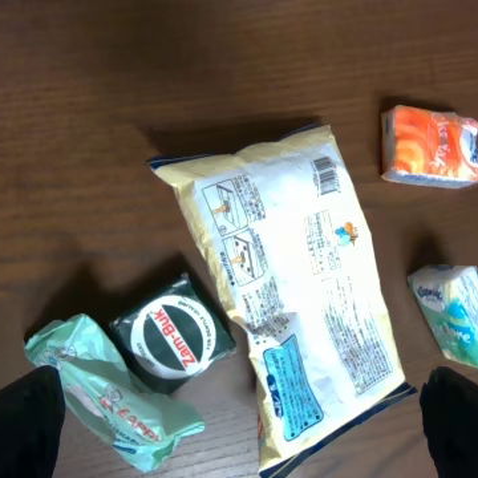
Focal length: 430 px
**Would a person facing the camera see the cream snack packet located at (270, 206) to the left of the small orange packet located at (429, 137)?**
No.

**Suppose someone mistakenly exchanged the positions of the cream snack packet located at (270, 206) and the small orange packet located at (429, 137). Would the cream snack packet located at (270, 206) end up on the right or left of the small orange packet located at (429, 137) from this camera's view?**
Right.

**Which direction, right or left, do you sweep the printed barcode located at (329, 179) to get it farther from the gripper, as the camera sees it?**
Right.

